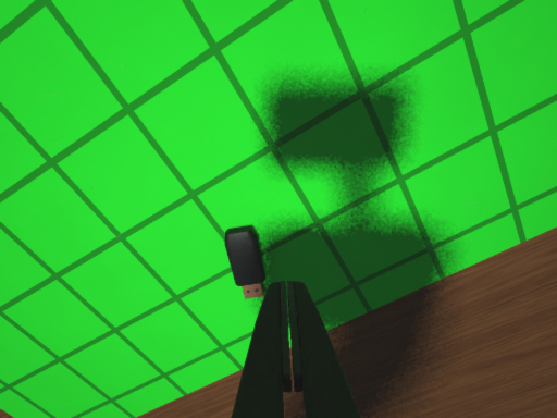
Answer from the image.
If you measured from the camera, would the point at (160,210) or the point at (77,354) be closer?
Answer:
the point at (160,210)
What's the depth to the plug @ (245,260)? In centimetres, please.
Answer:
approximately 16.5 cm
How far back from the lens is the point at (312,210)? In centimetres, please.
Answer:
approximately 16.4 cm
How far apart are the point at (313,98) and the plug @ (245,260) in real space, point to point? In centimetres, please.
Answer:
approximately 9.6 cm
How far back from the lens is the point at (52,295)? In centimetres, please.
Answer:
approximately 18.2 cm
